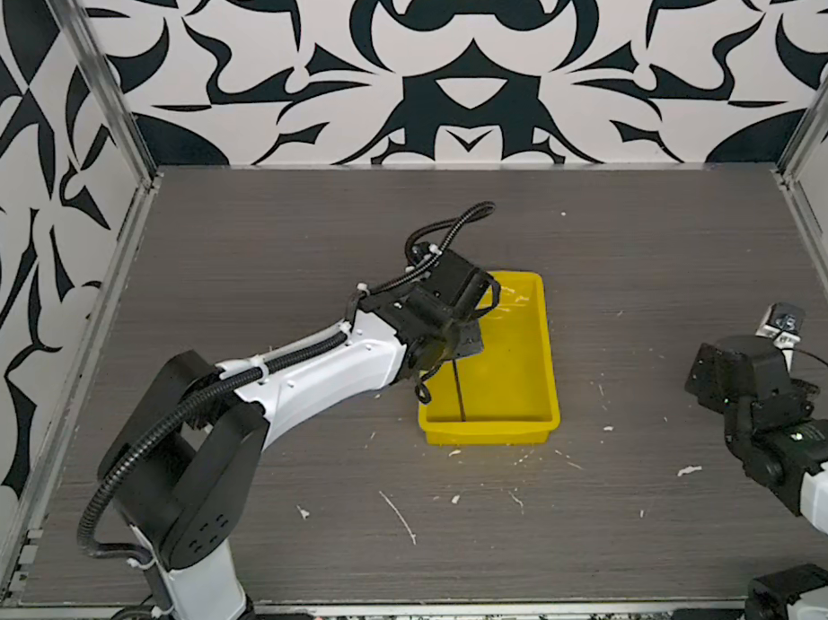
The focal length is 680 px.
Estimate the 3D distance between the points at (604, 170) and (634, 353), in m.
0.390
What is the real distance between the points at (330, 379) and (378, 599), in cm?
39.6
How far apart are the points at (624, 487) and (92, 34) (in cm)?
102.1
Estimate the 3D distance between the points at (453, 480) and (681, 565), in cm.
29.2
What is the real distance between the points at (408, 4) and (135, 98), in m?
0.500
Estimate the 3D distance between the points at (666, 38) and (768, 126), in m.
0.285
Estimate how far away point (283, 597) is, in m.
0.793
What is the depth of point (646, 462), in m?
0.894
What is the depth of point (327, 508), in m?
0.859
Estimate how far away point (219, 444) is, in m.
0.461
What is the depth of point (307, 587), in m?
0.800
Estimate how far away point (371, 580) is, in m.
0.808
